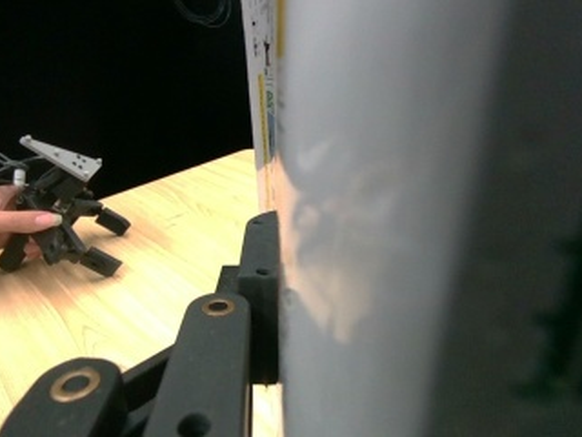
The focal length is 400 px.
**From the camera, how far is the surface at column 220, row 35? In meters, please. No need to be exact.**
I'd say 1.56 meters.

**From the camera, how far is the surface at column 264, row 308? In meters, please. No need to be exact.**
I'd say 0.09 meters.

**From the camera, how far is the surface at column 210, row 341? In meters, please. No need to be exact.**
I'd say 0.07 meters.

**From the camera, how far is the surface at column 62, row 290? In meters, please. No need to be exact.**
I'd say 0.43 meters.

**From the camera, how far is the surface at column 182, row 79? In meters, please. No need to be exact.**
I'd say 1.49 meters.

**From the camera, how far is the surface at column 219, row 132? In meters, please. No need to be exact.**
I'd say 1.70 meters.

